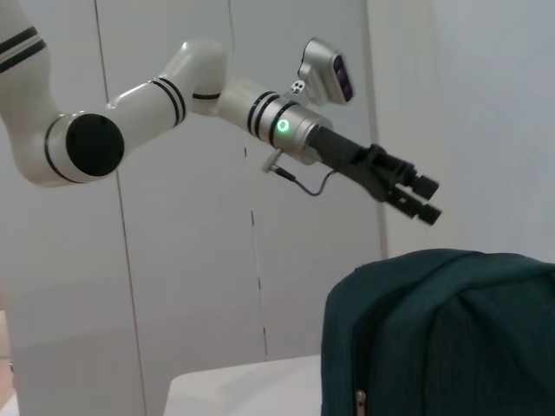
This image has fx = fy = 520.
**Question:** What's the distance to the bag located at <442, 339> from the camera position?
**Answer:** 370 millimeters

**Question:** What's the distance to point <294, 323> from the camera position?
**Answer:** 1568 millimeters

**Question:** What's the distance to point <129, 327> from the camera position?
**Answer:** 1571 millimeters

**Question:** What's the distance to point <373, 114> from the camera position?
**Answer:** 1461 millimeters

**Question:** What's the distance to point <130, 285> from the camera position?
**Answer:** 1563 millimeters

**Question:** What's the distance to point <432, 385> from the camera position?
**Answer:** 373 millimeters

